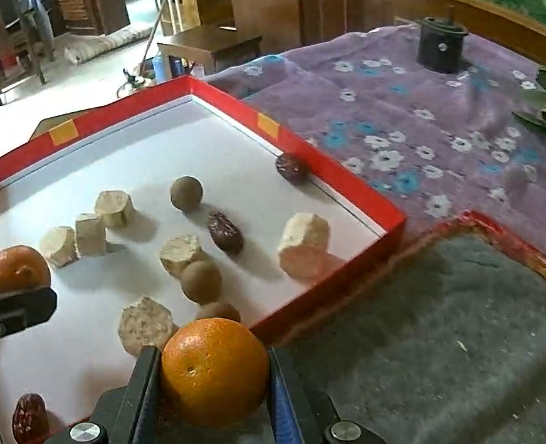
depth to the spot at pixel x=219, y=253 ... 22.8 centimeters
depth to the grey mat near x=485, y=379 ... 16.6 centimeters
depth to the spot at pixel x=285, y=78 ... 41.3 centimeters
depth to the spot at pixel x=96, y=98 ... 211.3 centimeters
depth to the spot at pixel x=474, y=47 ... 52.2 centimeters
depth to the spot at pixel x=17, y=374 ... 16.6 centimeters
